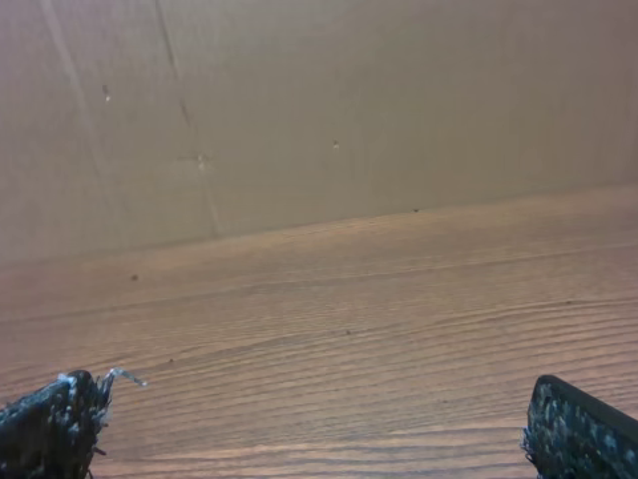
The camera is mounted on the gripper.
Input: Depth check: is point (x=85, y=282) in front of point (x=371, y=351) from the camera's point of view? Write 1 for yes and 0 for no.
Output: 0
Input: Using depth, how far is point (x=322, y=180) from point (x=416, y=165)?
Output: 135 millimetres.
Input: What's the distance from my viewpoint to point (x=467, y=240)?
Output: 532 millimetres.
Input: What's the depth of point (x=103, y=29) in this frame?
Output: 541 millimetres.
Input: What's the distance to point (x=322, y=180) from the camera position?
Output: 618 millimetres.
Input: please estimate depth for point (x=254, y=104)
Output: 575 millimetres.
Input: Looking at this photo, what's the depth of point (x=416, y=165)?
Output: 606 millimetres.
